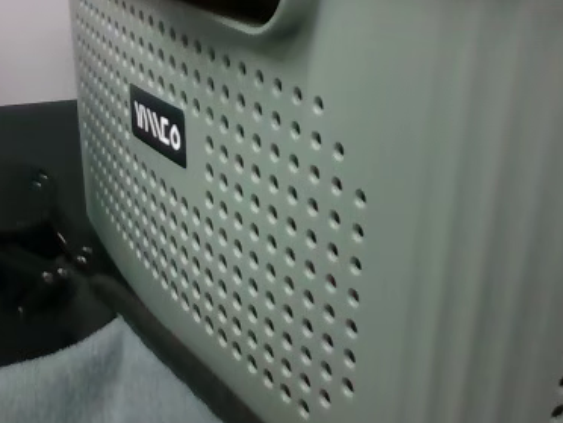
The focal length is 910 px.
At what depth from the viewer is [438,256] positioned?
0.771ft

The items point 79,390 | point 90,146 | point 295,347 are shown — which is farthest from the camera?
point 90,146

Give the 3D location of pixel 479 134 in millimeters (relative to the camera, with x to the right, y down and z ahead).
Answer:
(46, -18, 216)

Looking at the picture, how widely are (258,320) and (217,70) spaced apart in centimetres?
8.5

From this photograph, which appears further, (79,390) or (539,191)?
(79,390)

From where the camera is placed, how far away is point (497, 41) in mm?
205

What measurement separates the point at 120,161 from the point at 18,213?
51mm

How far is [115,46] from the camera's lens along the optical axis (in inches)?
15.24

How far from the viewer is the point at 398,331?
25.3 centimetres

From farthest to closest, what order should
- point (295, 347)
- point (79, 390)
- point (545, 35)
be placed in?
point (79, 390) → point (295, 347) → point (545, 35)

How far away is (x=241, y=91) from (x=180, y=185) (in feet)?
0.219

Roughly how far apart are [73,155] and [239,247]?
0.325 m

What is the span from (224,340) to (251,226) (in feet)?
0.196

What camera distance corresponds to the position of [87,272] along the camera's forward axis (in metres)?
0.446

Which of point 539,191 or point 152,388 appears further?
point 152,388

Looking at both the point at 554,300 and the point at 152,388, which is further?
the point at 152,388

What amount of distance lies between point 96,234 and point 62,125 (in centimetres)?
19.6

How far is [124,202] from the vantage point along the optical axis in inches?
16.24

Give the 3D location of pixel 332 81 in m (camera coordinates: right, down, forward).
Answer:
(0.014, -0.035, 0.247)

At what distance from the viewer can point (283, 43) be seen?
0.260m

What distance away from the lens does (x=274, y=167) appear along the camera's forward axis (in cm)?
28.2

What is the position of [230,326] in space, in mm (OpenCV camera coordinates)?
(-18, 42, 331)

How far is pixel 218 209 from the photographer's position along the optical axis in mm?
320
